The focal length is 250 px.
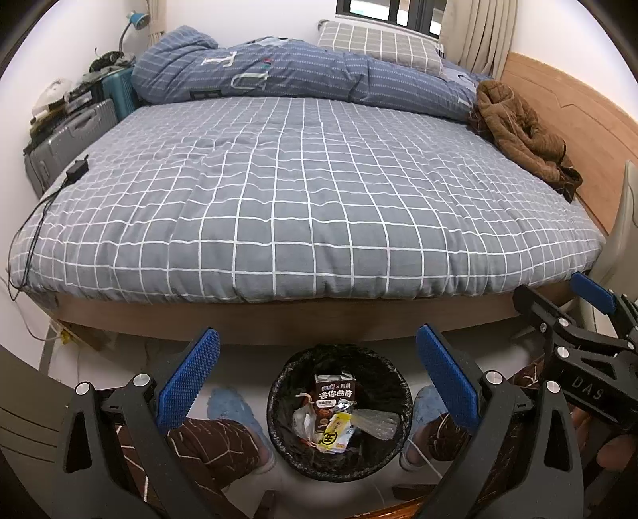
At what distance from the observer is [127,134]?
0.552 metres

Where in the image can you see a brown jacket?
(518,132)

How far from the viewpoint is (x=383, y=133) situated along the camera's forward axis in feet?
1.940

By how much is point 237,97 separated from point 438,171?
2.728ft

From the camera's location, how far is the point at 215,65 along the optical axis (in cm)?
69.4

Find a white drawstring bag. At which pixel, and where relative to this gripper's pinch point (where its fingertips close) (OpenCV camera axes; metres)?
[301, 419], offset (-0.036, 0.348, 0.379)

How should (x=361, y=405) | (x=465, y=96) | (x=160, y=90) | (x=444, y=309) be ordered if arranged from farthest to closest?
(x=465, y=96) > (x=160, y=90) > (x=361, y=405) > (x=444, y=309)

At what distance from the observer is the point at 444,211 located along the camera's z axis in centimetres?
35.7

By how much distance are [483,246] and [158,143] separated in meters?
0.737

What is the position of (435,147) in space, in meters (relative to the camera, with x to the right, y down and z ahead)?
(0.335, -0.323, 0.578)

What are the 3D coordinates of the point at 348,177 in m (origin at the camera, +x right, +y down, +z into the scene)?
(0.055, -0.146, 0.404)

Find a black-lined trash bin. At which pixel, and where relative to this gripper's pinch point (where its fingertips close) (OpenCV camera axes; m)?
(279, 399), offset (-0.071, 0.231, 0.289)

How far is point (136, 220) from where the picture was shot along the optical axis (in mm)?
292

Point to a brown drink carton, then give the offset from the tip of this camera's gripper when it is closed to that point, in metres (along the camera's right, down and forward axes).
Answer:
[334, 393], offset (0.040, 0.263, 0.370)

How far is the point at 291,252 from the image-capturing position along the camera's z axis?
0.958ft

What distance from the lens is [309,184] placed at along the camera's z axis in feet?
1.240

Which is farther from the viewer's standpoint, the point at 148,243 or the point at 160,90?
the point at 160,90

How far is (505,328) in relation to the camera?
30.71 inches

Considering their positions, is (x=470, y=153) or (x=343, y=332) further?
(x=470, y=153)

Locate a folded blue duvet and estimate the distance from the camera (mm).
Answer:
(299, 72), 728 mm

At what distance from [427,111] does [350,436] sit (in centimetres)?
123.2

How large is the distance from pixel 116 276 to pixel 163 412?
1.041ft

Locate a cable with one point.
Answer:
(32, 240)
